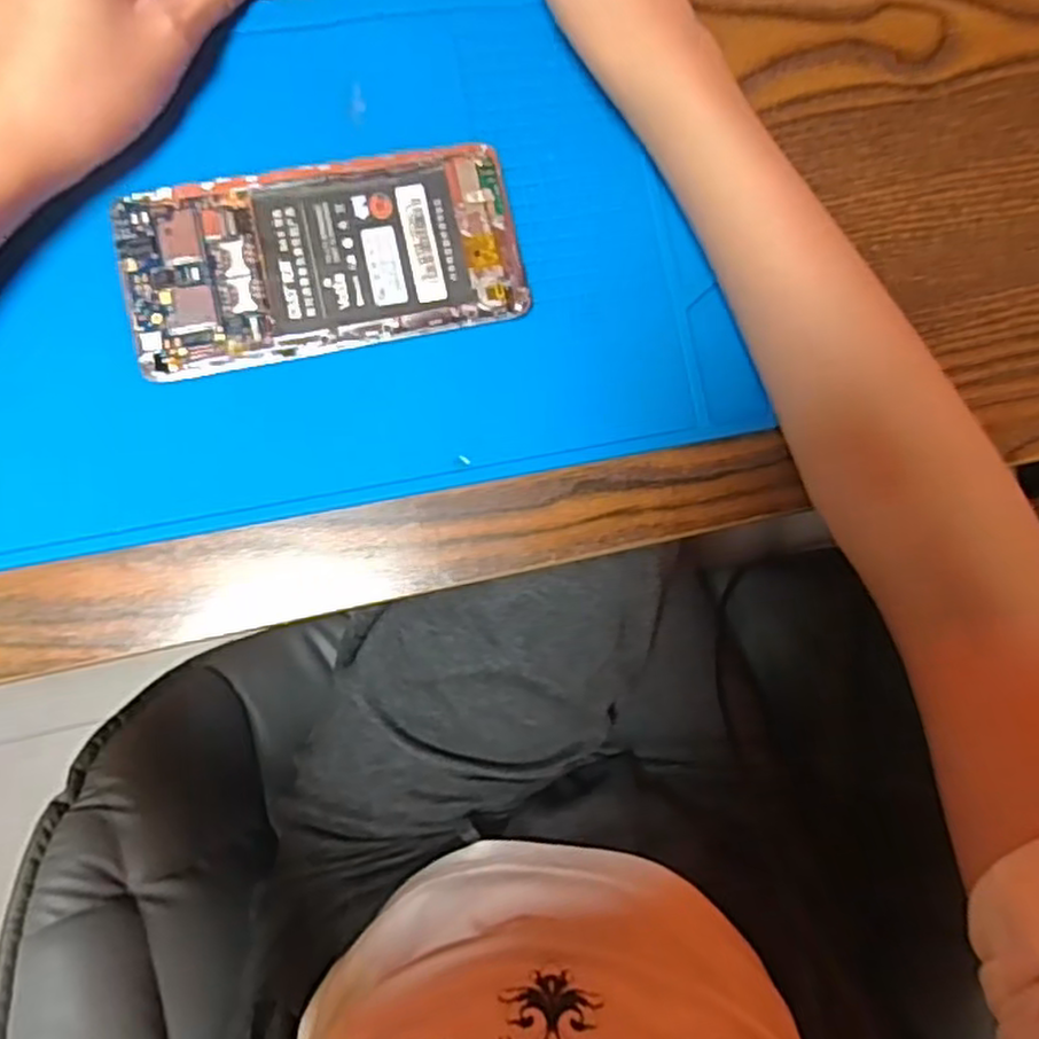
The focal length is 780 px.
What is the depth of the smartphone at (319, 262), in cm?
29.2
